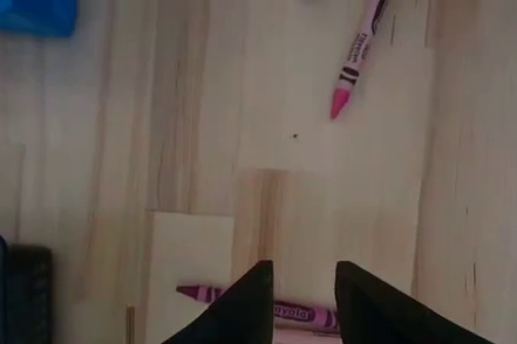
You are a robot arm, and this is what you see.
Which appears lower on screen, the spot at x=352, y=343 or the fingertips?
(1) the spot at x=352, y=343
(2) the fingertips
(1) the spot at x=352, y=343
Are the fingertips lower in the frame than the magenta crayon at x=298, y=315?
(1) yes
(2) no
(2) no
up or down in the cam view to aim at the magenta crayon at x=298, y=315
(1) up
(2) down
(2) down
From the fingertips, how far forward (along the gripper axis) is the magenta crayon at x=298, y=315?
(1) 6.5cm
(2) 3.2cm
(1) 6.5cm
